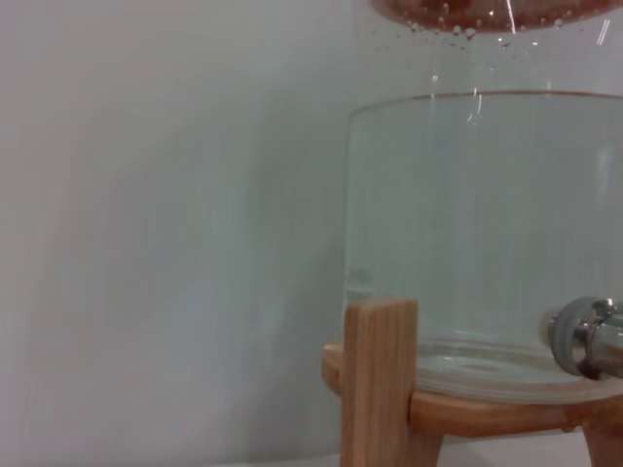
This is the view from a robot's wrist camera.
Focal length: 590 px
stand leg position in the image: [380, 379]
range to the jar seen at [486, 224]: 0.26 m
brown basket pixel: not in frame
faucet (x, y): [590, 336]
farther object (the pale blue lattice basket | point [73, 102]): no pale blue lattice basket in this image
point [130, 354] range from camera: 0.39 m
